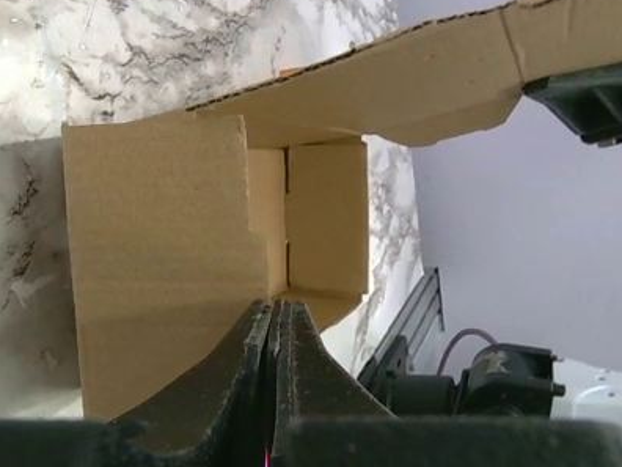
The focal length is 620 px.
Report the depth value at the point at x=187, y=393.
around 88 mm

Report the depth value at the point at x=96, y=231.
around 164 mm

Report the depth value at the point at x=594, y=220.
around 754 mm

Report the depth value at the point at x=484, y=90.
around 282 mm

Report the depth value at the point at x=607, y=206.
around 746 mm

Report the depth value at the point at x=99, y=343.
around 169 mm

